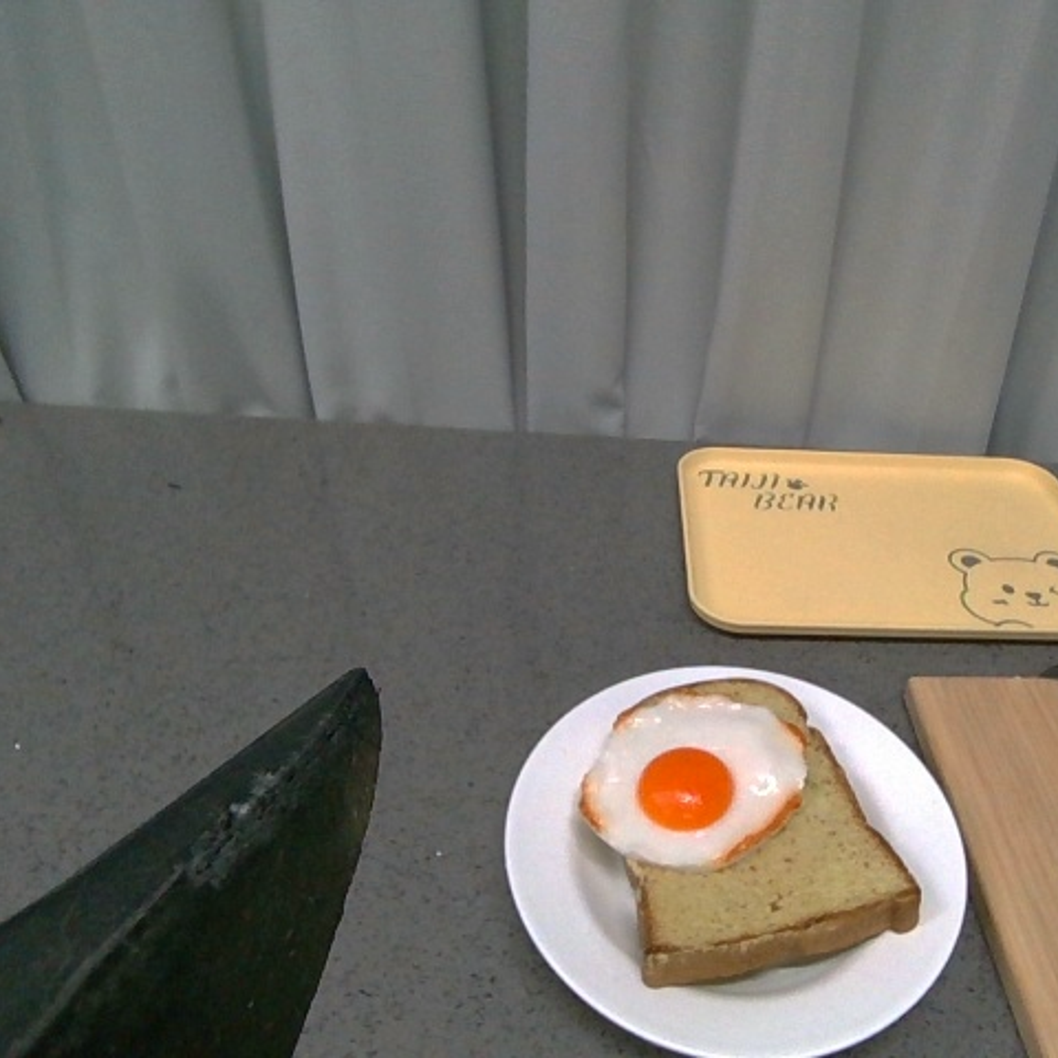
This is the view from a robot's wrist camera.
Which side edge of the frame is the egg @ [693, 781] farthest from: left or right?
left
Using clock directions with 12 straight ahead, is the yellow bear tray @ [805, 541] nearer 3 o'clock or 9 o'clock for someone in front of the camera facing it?
9 o'clock
